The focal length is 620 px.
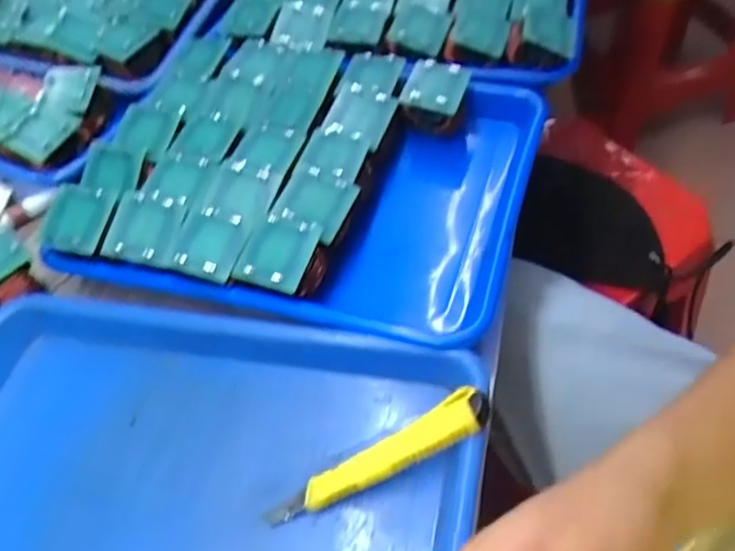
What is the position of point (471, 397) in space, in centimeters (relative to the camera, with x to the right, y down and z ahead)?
(5.7, 6.7, 33.3)

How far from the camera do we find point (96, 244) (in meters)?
0.440

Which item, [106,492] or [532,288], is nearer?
[106,492]

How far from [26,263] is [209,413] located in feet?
0.602

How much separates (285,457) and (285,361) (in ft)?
0.191

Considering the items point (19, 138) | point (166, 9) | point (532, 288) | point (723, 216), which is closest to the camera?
point (532, 288)

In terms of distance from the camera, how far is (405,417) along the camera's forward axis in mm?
374

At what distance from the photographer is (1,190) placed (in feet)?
1.770

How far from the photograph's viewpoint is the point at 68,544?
0.365m

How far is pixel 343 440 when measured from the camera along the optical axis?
373 mm

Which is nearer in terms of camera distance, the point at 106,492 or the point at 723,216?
the point at 106,492

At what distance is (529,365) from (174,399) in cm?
25.1

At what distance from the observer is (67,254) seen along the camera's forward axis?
1.476 ft

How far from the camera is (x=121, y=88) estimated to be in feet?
1.920

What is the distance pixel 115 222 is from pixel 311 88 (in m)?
0.181

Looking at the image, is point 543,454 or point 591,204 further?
point 591,204

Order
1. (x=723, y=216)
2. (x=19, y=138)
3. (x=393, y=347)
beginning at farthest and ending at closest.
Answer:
(x=723, y=216) → (x=19, y=138) → (x=393, y=347)

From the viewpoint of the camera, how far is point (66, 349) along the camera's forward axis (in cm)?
41.8

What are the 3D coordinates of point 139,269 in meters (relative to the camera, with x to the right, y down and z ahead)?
(-0.153, -0.004, 0.434)

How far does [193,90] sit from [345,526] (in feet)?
1.208

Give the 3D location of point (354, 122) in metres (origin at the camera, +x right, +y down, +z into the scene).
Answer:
(-0.009, -0.115, 0.468)

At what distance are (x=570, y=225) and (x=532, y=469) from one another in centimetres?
35.0

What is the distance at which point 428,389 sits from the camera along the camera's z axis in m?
0.375
